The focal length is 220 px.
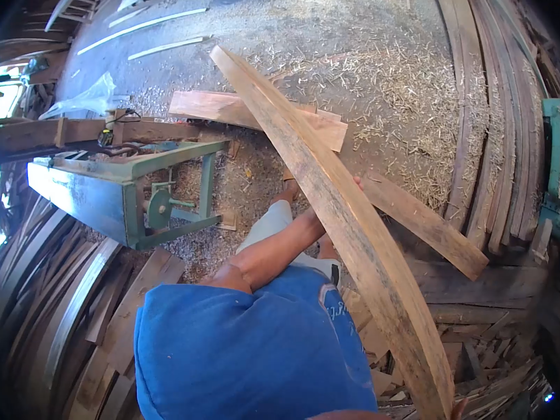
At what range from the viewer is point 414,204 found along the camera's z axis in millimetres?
967

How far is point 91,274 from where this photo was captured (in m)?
1.081

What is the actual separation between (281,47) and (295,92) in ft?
1.022

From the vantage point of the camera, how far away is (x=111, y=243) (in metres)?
1.338

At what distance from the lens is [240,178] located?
1.254 metres

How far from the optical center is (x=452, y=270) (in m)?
1.097

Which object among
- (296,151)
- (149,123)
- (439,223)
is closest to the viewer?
(296,151)

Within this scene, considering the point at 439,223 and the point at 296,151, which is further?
the point at 439,223

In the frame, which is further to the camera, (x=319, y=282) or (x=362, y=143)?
(x=362, y=143)

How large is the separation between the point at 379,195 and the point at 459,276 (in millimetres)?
985

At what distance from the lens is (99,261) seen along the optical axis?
1.184 m

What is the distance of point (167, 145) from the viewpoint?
106.9 centimetres

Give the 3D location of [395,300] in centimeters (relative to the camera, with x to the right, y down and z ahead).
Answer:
(16.9, 12.9, 25.8)

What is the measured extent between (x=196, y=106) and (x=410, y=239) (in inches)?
59.30

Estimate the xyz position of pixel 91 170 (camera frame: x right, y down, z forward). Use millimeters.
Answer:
(-754, -166, 606)

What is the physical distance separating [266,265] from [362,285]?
0.563 feet

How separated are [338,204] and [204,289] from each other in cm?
23.2

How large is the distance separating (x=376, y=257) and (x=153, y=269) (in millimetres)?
1557

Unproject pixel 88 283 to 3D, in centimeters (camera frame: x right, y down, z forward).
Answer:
(-138.1, 51.8, 101.6)

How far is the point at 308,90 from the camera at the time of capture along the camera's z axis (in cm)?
104.9

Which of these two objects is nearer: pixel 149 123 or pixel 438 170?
pixel 149 123

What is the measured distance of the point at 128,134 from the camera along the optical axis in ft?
2.281

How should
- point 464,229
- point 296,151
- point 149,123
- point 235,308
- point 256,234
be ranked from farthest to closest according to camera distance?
point 464,229, point 149,123, point 256,234, point 296,151, point 235,308
